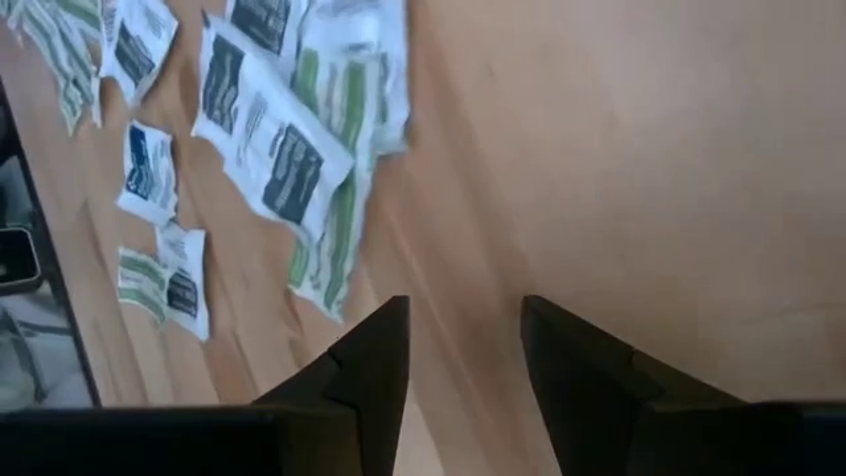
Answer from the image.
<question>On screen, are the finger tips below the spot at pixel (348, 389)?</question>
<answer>no</answer>
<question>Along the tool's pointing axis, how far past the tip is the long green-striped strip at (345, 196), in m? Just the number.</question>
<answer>0.033</answer>
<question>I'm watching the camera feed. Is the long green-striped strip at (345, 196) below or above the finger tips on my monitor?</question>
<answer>above</answer>
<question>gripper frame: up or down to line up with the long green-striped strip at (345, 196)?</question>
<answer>up</answer>
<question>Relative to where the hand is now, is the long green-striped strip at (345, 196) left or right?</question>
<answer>left</answer>
